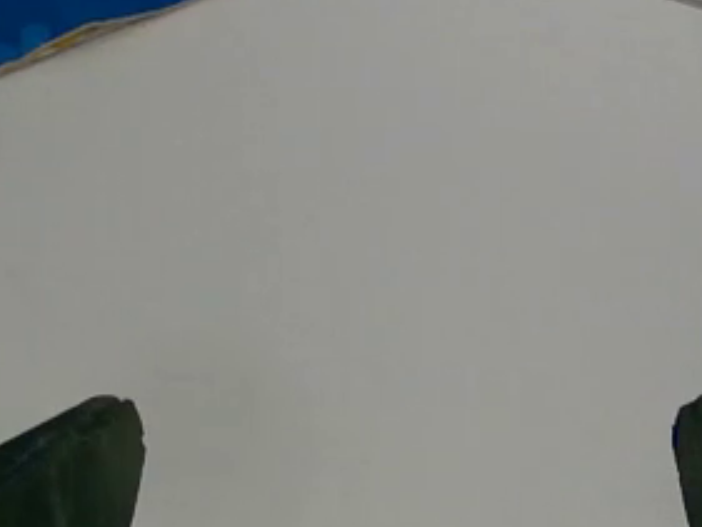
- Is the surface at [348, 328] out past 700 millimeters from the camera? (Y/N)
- N
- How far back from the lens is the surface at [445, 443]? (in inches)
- 17.6 inches
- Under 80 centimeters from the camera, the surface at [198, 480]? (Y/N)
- Y
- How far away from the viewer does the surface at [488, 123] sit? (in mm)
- 563 millimeters
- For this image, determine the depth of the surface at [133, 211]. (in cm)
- 47.3 centimeters
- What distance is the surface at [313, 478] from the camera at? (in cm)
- 42.4 centimeters
